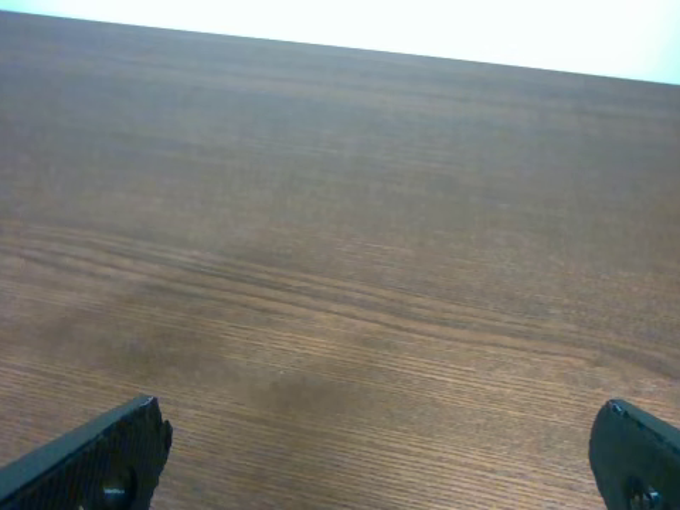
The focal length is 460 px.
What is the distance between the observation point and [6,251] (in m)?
0.328

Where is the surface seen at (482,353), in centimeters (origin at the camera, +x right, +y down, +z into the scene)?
(8.3, 5.7, 26.0)

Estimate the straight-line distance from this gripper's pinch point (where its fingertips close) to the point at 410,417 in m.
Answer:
0.151

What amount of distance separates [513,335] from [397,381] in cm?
7.8

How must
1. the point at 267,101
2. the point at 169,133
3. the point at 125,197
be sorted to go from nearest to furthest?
the point at 125,197 → the point at 169,133 → the point at 267,101

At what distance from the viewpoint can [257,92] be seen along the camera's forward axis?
493 millimetres

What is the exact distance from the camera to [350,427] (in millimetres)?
232

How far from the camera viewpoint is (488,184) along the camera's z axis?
37.3 cm

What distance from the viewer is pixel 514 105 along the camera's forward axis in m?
0.471

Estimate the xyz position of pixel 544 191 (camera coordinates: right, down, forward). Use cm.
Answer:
(16.9, -5.2, 36.6)

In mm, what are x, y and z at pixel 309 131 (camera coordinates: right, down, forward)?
(-27, -117, 436)

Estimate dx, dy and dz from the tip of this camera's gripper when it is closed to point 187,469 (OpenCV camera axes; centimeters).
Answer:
(-7.9, 6.6, 12.6)

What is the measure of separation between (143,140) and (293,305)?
0.243 metres

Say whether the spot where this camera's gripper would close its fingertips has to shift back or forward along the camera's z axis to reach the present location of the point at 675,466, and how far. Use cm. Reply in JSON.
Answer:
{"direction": "back", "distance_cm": 2.9}

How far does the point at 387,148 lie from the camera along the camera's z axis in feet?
1.362

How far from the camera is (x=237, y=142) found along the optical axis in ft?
1.387

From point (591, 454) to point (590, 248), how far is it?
264 mm

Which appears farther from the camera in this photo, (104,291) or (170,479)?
(104,291)

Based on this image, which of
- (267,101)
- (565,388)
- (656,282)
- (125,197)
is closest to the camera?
(565,388)

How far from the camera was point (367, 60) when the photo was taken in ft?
1.816

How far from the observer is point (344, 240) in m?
0.330

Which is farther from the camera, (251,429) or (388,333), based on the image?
(388,333)

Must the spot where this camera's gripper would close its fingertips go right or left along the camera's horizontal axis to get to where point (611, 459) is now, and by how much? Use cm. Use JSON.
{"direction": "right", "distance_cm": 4.5}

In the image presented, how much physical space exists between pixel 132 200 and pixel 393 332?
0.229 meters

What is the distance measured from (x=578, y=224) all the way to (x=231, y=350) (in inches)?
10.43

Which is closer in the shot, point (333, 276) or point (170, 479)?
point (170, 479)

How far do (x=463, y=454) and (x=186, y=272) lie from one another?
0.667ft
